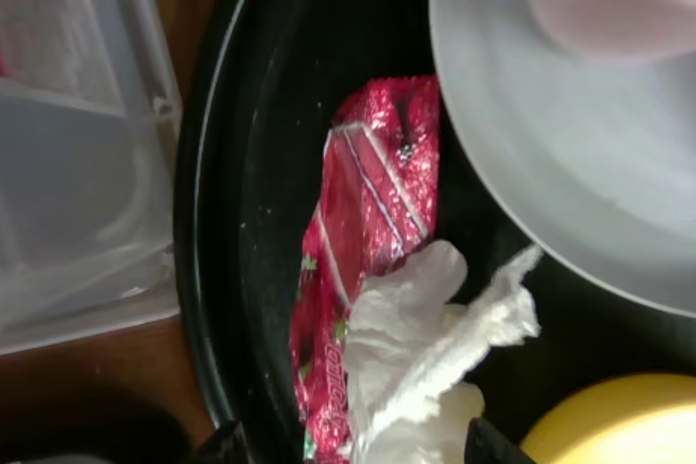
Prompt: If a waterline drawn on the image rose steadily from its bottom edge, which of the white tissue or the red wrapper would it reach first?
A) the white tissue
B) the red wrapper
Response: A

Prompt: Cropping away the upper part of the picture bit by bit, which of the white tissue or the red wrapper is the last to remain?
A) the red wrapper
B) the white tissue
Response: B

